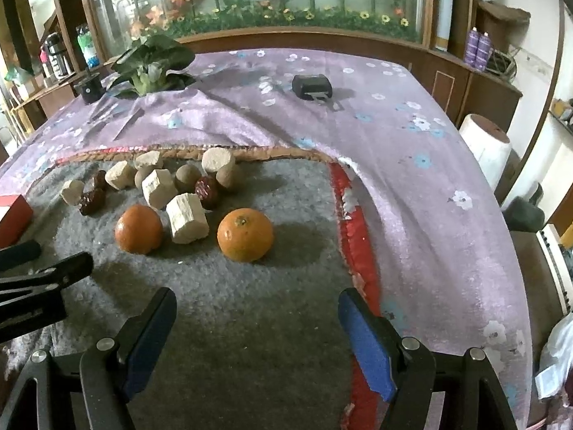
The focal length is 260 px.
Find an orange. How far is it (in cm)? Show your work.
Position in the image: (245, 234)
Edges: (217, 235), (273, 235)
Size in the image = 273 − 217 = 56 px
True size ≈ 3.3 cm
Distance from the camera = focal length × true size ÷ size in the image = 260 × 3.3 ÷ 56 = 15.3 cm
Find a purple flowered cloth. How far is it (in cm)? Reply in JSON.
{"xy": [451, 283], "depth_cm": 13.2}
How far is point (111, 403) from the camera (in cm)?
4.5
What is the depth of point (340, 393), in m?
0.102
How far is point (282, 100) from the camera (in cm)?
31.2
